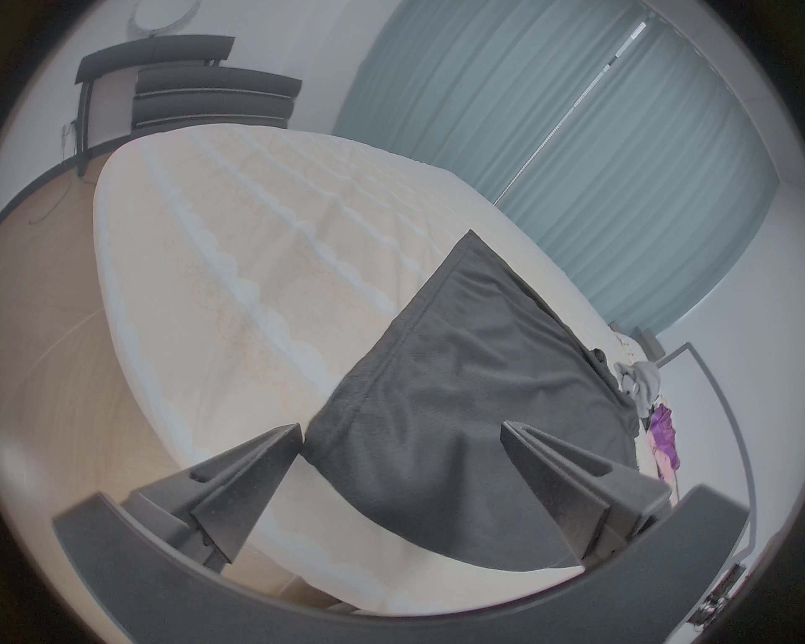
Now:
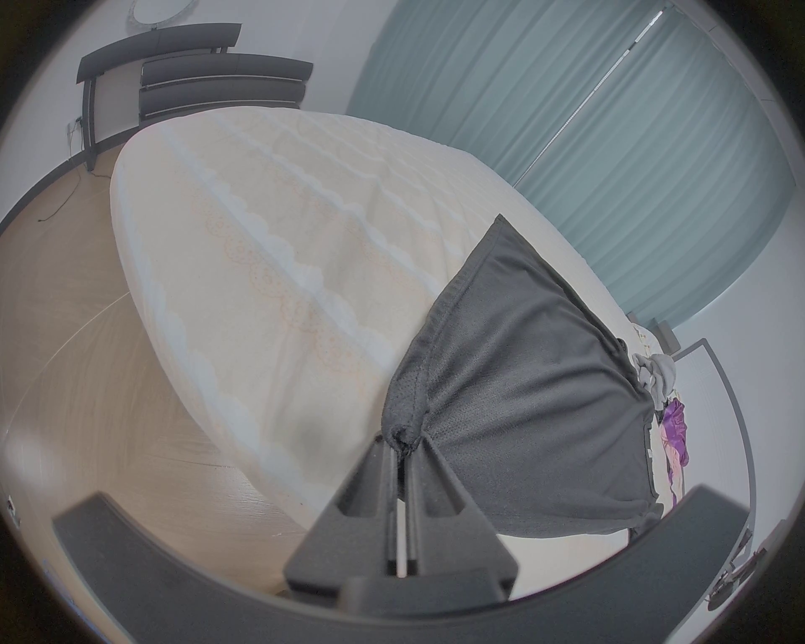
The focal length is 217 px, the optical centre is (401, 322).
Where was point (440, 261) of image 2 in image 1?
[392, 275]
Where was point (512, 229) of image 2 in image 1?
[482, 243]
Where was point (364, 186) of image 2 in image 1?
[323, 203]
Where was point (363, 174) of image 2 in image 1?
[325, 191]
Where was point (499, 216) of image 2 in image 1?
[470, 232]
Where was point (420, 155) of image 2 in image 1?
[393, 173]
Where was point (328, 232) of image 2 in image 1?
[275, 249]
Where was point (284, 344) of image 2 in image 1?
[217, 355]
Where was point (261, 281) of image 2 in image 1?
[204, 296]
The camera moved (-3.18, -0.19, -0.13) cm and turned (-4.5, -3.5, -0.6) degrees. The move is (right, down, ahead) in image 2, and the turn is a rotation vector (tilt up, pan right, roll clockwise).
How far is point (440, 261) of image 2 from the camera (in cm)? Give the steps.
Match in image 1: (392, 275)
Lens distortion: small
With the camera's turn undone = (392, 275) rotated by (4.5, 3.5, 0.6) degrees = (406, 257)
Shift in x = 406 - 440 = -34 px
Pixels from centre = 406 - 401 = 5 px
Depth = (focal length * move right - pixels from centre * move ahead) / shift = (217 * (-3.18) - 5 * (-0.13)) / (-34) = (-690.06 - (-0.65)) / (-34) = -689.41 / (-34) = 20.3 cm
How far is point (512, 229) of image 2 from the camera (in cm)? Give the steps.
Match in image 1: (482, 243)
Lens distortion: too large to triangulate
Depth ~ 34.4 cm
